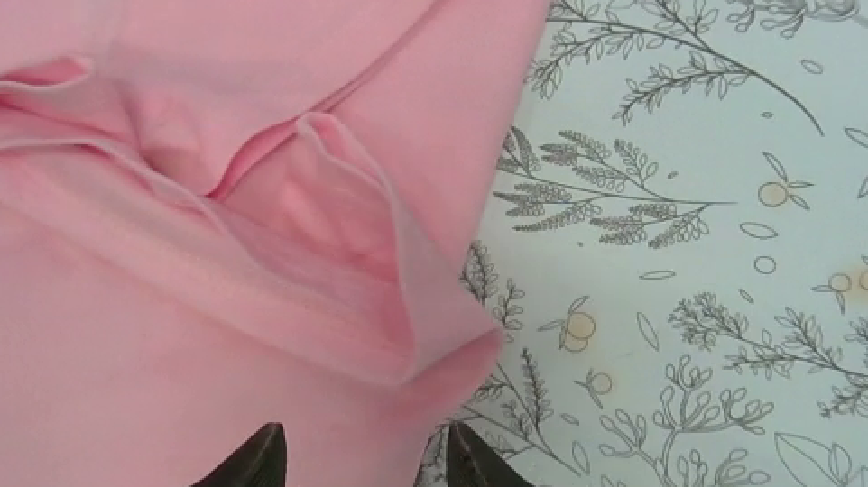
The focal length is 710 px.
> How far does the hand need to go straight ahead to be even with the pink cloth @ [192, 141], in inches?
5.4 in in the pointing direction.
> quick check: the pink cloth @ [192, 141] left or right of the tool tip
Easy: left.
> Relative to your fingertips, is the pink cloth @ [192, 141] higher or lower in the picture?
In the picture, the pink cloth @ [192, 141] appears higher than the fingertips.
